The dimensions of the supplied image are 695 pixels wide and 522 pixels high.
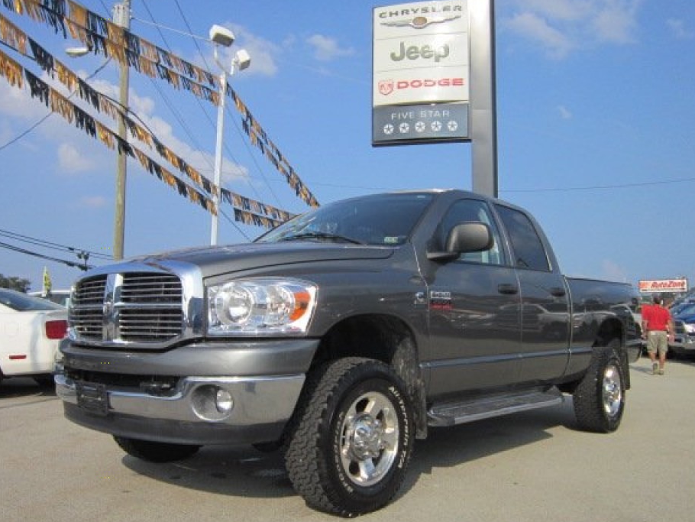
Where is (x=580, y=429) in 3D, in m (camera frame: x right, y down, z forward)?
(2.23, 1.62, 6.63)

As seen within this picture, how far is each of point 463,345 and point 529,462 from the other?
126cm

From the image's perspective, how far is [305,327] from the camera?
3597 millimetres

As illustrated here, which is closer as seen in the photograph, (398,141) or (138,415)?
(138,415)

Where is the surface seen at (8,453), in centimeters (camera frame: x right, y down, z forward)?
(-264, 149, 531)

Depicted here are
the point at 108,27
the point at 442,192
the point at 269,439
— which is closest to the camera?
the point at 269,439

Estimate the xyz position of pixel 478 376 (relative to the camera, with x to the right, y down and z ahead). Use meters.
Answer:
(0.92, 0.81, 4.83)

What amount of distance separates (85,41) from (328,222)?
5616 mm

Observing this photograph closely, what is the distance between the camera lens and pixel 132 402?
3.58 metres

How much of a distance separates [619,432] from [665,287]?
188 ft

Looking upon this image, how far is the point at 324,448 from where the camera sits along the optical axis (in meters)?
3.53

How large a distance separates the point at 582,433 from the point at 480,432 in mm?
971

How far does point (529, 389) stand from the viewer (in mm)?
5657

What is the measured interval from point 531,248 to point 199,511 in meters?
3.59

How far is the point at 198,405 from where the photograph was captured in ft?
11.3

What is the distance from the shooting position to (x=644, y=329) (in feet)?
48.4

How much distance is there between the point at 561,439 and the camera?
6.21 metres

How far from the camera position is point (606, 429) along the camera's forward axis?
642cm

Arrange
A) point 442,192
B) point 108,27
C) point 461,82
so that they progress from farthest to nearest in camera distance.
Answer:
point 461,82, point 108,27, point 442,192

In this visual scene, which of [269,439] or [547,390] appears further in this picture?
[547,390]

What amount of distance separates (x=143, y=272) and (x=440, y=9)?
13003 millimetres

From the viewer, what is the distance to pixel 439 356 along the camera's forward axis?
175 inches

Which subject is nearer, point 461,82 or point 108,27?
point 108,27
